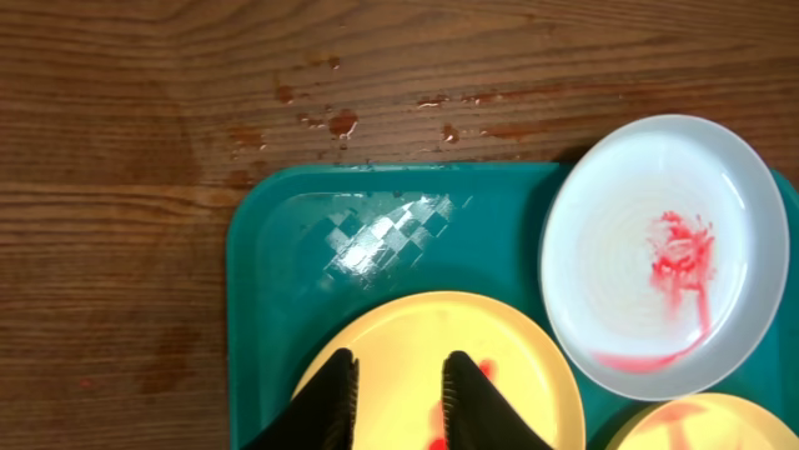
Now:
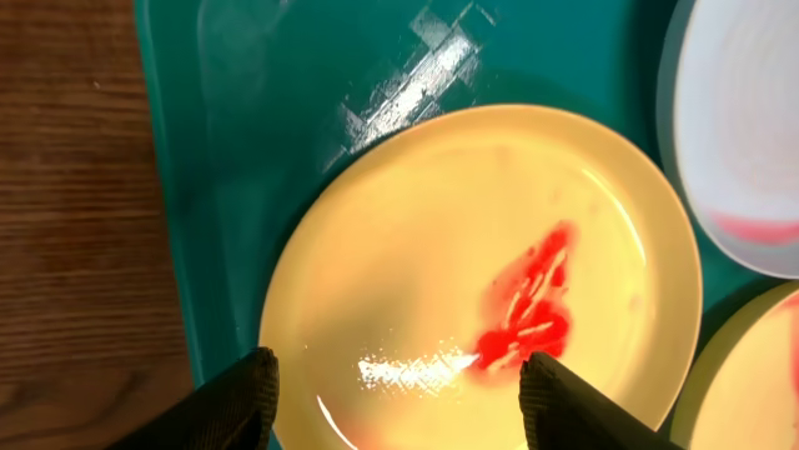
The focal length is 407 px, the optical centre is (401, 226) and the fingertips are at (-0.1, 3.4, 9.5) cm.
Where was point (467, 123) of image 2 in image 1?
[417, 300]
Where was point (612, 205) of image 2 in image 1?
[518, 349]
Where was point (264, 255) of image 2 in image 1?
[283, 383]
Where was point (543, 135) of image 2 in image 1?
[467, 305]
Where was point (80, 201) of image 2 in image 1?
[172, 347]
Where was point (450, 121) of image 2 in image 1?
[405, 300]
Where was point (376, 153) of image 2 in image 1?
[359, 321]
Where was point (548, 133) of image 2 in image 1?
[470, 304]
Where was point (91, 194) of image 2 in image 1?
[179, 342]
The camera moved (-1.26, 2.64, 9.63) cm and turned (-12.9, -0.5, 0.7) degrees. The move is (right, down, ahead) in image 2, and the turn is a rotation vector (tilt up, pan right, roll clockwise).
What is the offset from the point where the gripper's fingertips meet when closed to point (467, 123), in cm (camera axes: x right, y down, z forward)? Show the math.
Match in image 1: (417, 300)
Lens distortion: small
Corrected for the turn = (417, 300) rotated by (12.9, 0.5, -0.7) degrees = (421, 207)
Shift in y = 207 − 123 = 84 px
Pixels from centre = 207 − 226 = -19 px
Depth = (focal length × move down − pixels from centre × move ahead) / shift = (407 × 2.64 − (-19) × 9.63) / 84 = (1074.48 − (-182.97)) / 84 = 1257.45 / 84 = 15.0 cm
Right of the camera = (x − centre x) × depth / focal length = (467 − 401) × 15.0 / 407 = 2.4 cm
Down from the camera = (y − centre y) × depth / focal length = (123 − 226) × 15.0 / 407 = -3.8 cm
Offset = (right, down, depth) − fingertips = (2.4, -3.8, 15.0) − (-0.1, 3.4, 9.5) = (2.5, -7.2, 5.5) cm
Between the fingers? no
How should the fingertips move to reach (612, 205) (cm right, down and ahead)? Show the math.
Match in image 1: (518, 349)
Lens distortion: small
Corrected for the turn = (518, 349) rotated by (12.9, 0.5, -0.7) degrees = (518, 253)
Shift in x = 518 − 612 = -94 px
Pixels from centre = 518 − 401 = 117 px
Depth = (focal length × move right − pixels from centre × move ahead) / shift = (407 × (-1.26) − 117 × 9.63) / (-94) = (-512.82 − 1126.71) / (-94) = -1639.53 / (-94) = 17.4 cm
Right of the camera = (x − centre x) × depth / focal length = (612 − 401) × 17.4 / 407 = 9.0 cm
Down from the camera = (y − centre y) × depth / focal length = (205 − 226) × 17.4 / 407 = -0.9 cm
Offset = (right, down, depth) − fingertips = (9.0, -0.9, 17.4) − (-0.1, 3.4, 9.5) = (9.1, -4.3, 7.9) cm
Between the fingers? no
